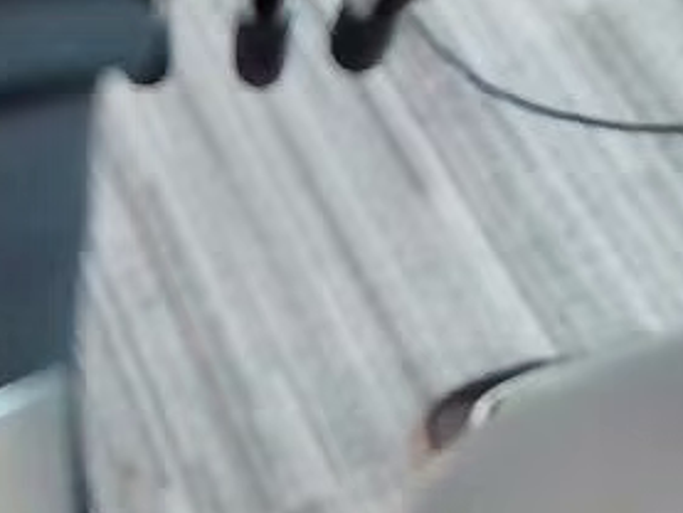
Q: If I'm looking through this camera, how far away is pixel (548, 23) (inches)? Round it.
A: 25 inches.
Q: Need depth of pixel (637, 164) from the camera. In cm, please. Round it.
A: It's 62 centimetres away.
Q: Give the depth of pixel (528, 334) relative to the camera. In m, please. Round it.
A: It's roughly 0.59 metres from the lens.
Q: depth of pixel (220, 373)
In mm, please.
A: Maybe 595 millimetres.
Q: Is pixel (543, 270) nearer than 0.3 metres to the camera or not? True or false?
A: false
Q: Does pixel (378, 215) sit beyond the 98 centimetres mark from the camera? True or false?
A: false
